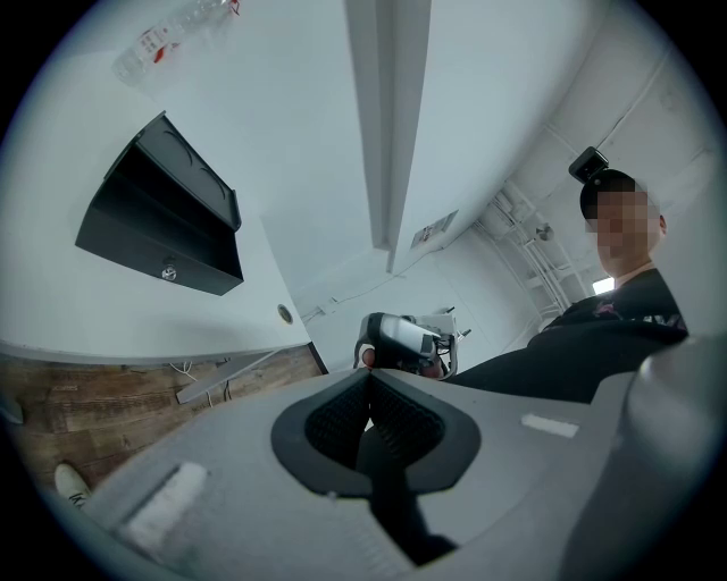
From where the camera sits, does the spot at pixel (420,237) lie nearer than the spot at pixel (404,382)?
no

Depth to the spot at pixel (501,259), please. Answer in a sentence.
Its depth is about 1.92 m.

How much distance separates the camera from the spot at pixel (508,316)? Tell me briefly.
1.81 m, roughly.

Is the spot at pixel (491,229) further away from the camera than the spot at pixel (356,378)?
yes

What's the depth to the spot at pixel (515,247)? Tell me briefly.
About 1.68 m from the camera.

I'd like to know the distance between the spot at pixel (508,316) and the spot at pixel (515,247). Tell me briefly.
0.86 m or so.

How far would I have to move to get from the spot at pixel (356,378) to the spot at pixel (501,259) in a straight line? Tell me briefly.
About 2.62 m apart.

